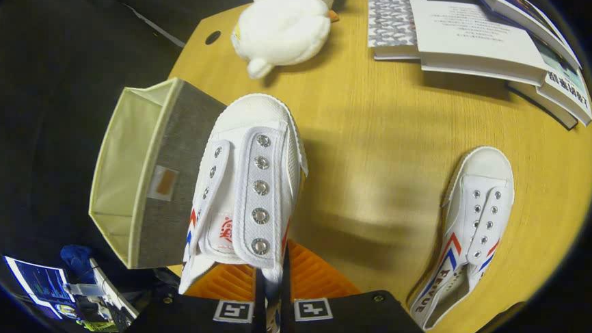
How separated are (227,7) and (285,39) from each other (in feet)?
1.734

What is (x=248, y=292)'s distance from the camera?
3.25 inches

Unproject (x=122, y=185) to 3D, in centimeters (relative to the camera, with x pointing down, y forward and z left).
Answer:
(4.6, 31.4, 31.0)

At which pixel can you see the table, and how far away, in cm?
(390,171), 26.3 cm

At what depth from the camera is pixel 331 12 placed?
1.041 ft

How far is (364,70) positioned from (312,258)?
300 millimetres

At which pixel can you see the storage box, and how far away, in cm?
(151, 171), 19.1 cm

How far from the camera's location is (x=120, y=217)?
30.8 cm

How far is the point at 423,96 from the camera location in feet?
0.833

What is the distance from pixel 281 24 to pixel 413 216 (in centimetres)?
33.8

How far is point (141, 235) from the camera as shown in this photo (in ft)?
0.611

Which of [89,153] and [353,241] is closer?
[353,241]

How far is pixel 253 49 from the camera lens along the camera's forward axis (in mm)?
296

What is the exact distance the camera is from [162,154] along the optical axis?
0.200 metres

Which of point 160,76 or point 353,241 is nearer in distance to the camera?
point 353,241

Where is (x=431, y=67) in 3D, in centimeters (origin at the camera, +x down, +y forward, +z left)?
(-12.5, 19.9, -16.0)

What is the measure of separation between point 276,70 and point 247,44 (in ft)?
0.272

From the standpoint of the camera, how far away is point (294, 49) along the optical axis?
0.909ft

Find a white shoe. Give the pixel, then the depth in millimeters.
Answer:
(247,191), 111 millimeters

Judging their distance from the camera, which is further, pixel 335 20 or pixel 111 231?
pixel 335 20
